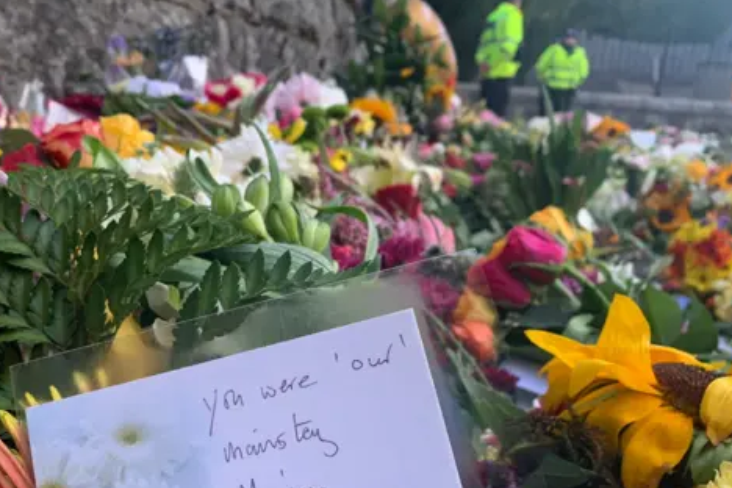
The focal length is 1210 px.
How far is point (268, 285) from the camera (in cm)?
35.7
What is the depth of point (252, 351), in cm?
33.2
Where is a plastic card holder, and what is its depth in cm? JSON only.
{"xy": [355, 485], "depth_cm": 32.2}
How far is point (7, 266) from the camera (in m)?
0.370
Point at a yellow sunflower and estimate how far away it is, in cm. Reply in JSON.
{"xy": [627, 393], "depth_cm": 38.9}
